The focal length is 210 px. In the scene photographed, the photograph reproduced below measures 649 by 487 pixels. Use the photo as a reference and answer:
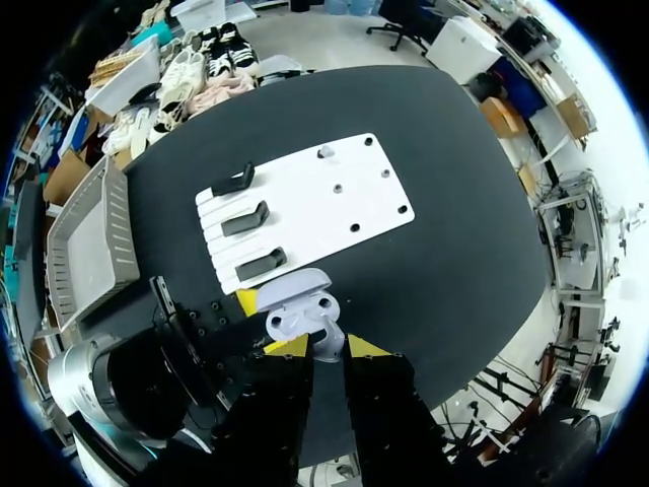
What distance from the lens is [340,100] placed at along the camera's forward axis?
315 millimetres

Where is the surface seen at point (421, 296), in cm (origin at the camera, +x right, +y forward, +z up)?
(14.4, 30.7, -6.5)

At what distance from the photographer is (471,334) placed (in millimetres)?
317

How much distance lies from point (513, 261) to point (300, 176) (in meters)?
0.466

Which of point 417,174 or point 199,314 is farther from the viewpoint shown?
point 417,174

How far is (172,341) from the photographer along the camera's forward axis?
0.387 ft

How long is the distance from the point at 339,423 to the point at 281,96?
0.582m

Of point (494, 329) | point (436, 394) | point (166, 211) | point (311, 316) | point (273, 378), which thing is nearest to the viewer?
point (273, 378)

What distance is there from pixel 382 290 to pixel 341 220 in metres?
0.117

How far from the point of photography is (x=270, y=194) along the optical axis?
11.11 inches

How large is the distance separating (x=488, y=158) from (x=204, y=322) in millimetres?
567

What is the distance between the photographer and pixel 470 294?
0.320m

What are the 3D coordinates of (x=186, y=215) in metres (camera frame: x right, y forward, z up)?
(-0.221, 0.274, 0.061)

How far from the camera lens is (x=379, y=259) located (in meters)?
0.303

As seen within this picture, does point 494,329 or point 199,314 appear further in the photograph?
point 494,329

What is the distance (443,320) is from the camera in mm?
311

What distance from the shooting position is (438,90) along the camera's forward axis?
35.0 cm

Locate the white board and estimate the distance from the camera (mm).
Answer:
(325, 203), 290 mm
